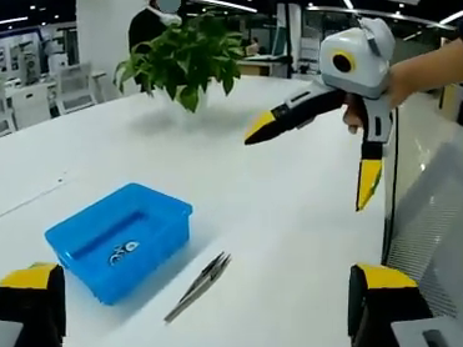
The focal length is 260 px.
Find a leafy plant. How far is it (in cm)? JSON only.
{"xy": [195, 53], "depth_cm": 68.8}
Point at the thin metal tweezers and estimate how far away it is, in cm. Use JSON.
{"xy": [215, 268], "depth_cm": 30.3}
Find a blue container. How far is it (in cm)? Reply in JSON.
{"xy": [120, 237], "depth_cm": 35.2}
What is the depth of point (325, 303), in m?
0.236
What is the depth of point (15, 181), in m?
0.502
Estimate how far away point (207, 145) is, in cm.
67.9
